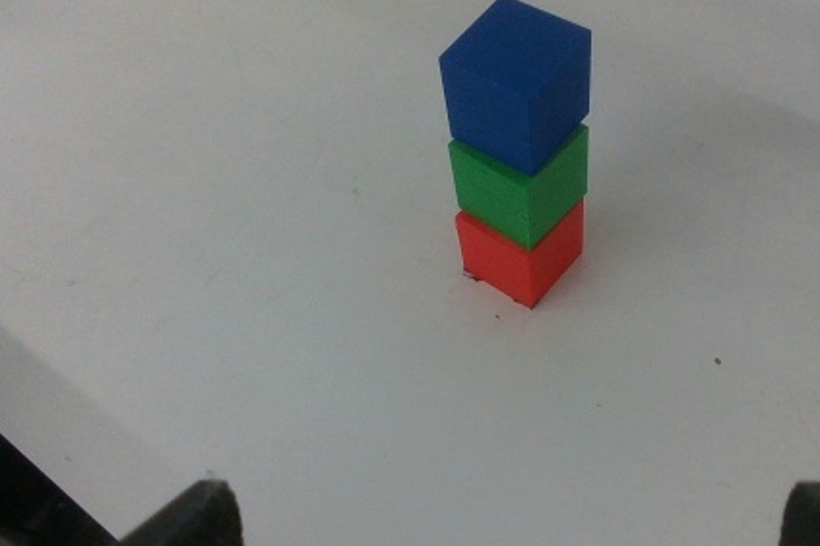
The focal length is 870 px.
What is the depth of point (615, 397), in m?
0.452
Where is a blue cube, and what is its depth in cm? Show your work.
Location: (518, 59)
Edges: (449, 49), (585, 115)
Apparent size = √((585 - 449)² + (115 - 49)²) = 151 px
Real size ≈ 7.1 cm
Distance from the camera = focal length · real size / apparent size = 870 · 7.1 / 151 = 40.9 cm
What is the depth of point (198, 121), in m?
0.589
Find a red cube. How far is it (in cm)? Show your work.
Location: (518, 270)
Edges: (464, 262), (579, 251)
Apparent size = √((579 - 464)² + (262 - 251)²) = 116 px
Real size ≈ 6.5 cm
Distance from the camera = focal length · real size / apparent size = 870 · 6.5 / 116 = 48.8 cm
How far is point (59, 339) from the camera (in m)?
0.501
